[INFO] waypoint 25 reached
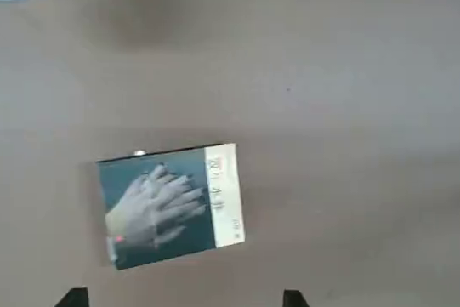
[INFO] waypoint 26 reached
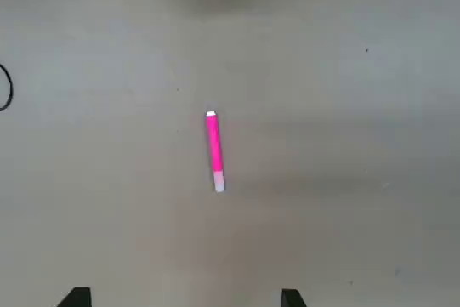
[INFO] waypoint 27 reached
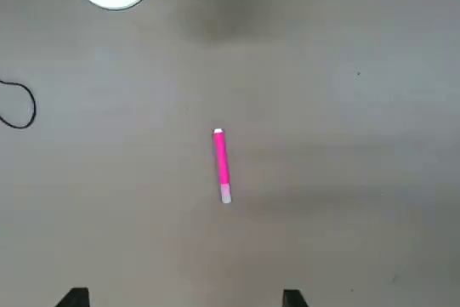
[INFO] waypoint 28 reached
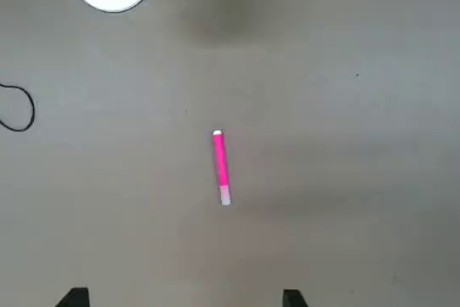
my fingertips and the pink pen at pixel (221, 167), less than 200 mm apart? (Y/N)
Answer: N
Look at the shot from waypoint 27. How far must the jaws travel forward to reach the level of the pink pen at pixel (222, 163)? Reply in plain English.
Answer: The approach depth from the fingertips to the pink pen at pixel (222, 163) is about 435 mm.
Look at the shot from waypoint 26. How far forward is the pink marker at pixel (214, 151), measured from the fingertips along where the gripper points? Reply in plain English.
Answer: Along the gripper's pointing direction, the pink marker at pixel (214, 151) lies ahead of the fingertips by 394 mm.
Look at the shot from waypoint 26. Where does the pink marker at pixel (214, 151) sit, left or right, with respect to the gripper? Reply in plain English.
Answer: Relative to the gripper, the pink marker at pixel (214, 151) is on the right.
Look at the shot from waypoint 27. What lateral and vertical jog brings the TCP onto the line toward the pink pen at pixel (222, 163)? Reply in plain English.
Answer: Getting the TCP in line with the pink pen at pixel (222, 163) takes 30 mm to the right and 38 mm up.
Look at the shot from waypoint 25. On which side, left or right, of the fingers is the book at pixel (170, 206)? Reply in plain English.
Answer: The book at pixel (170, 206) is positioned to the gripper's left.
